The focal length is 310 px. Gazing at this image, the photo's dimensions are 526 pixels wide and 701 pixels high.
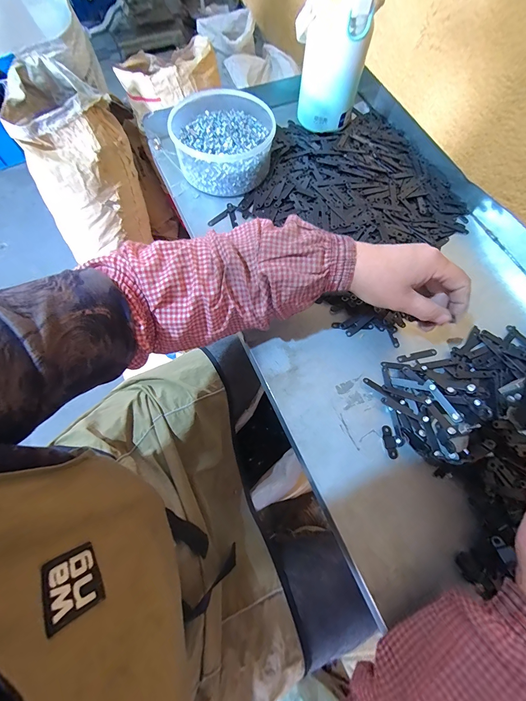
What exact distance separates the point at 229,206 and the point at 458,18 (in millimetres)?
1278

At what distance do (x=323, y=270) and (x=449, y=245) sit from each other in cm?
27.9

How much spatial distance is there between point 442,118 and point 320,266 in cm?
141.9

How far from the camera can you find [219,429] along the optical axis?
0.523 m

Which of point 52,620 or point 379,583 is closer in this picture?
point 52,620

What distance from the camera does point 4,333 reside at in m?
0.194

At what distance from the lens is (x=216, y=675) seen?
14.81 inches

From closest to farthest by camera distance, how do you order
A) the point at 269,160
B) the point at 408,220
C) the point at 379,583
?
the point at 379,583 → the point at 408,220 → the point at 269,160

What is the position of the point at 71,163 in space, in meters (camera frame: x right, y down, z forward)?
(-0.584, -0.569, 0.936)

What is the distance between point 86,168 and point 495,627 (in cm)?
128.2

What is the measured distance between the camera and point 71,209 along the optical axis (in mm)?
1053

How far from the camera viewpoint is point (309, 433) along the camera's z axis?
1.115 ft

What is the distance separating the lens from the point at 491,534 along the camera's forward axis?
0.299 metres

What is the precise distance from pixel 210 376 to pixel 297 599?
35.9cm

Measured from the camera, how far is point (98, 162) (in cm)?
96.4

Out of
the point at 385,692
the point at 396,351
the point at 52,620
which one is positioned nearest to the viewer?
the point at 52,620

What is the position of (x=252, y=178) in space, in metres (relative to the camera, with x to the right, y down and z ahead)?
(-0.015, -0.257, 0.458)

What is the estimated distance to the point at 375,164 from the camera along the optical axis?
0.476m

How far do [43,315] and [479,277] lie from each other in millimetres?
511

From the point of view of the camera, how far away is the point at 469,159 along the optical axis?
1.188 metres

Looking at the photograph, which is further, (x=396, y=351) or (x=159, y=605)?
(x=396, y=351)

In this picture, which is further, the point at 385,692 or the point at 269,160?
the point at 269,160

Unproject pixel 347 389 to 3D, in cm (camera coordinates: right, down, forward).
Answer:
(9.9, 4.6, 36.0)
